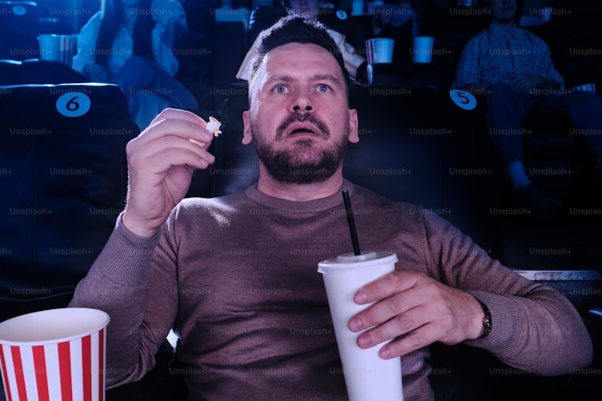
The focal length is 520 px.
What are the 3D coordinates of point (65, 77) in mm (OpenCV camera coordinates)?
(-1218, -636, 2743)

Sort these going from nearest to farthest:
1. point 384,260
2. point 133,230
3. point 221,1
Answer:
point 384,260
point 133,230
point 221,1

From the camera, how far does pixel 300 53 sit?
4.21 ft

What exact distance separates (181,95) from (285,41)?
62.9 inches

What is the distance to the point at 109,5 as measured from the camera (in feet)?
9.98

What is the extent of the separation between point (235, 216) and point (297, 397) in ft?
1.42

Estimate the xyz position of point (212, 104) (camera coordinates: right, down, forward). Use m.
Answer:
(-0.54, -0.59, 3.22)

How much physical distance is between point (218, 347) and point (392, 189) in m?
0.61

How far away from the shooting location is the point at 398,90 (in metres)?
1.47

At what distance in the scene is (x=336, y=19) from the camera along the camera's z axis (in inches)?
148

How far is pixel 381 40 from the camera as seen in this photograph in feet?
8.83

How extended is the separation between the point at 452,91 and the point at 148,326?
1029mm

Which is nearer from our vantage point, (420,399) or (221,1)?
(420,399)

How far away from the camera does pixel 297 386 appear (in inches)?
38.2

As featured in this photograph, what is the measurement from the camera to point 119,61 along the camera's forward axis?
300 centimetres

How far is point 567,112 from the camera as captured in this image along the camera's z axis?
2.69m

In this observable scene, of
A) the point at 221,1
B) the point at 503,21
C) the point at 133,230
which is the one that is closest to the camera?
the point at 133,230

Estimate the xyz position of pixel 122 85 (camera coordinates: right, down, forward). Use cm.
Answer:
(-93, -60, 276)

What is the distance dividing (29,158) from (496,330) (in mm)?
1124

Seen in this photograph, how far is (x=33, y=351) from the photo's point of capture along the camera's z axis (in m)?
0.67

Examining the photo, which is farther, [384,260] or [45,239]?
[45,239]

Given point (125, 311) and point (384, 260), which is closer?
point (384, 260)

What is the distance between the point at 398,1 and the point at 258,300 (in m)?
4.84
